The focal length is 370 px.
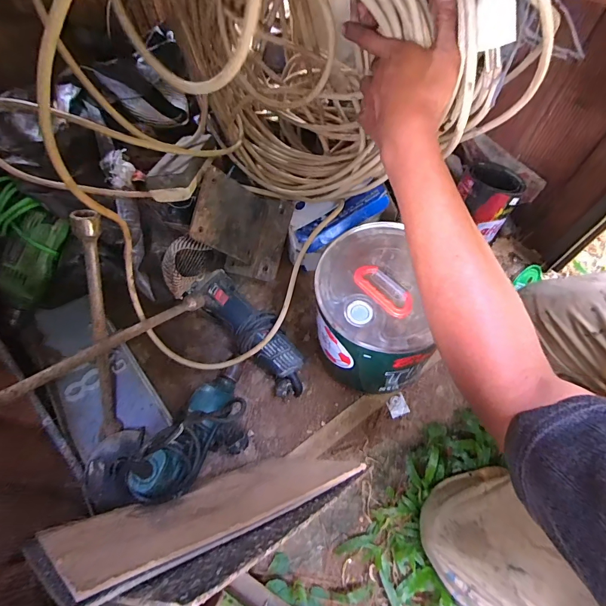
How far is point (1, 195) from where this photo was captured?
58.1 cm

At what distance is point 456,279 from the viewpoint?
0.298m

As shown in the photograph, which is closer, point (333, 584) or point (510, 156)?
point (333, 584)

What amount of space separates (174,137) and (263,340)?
0.440 meters

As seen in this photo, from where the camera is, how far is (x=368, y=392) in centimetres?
60.5

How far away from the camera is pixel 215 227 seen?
58.3 centimetres

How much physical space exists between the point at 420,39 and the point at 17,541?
614 millimetres

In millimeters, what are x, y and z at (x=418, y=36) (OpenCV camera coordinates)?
(109, -252, 353)

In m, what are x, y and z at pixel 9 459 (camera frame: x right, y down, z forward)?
(-0.326, 0.174, 0.414)

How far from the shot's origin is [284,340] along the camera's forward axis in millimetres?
595

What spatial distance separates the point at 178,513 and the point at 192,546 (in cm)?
9.2

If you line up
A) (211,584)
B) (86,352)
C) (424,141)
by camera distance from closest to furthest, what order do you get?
(211,584), (424,141), (86,352)

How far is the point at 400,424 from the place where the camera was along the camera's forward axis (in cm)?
61.8

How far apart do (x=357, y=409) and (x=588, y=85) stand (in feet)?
1.788

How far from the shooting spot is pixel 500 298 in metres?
0.295

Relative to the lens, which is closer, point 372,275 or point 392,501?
point 372,275

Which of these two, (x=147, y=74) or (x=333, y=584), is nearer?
(x=333, y=584)

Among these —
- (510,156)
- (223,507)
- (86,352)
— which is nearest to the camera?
(223,507)

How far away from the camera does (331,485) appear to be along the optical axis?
0.398 metres

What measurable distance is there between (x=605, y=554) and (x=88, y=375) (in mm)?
672

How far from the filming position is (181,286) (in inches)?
22.47

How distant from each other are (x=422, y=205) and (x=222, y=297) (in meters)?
0.389

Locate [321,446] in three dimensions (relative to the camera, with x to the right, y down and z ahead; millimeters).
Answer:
(28, 223, 581)
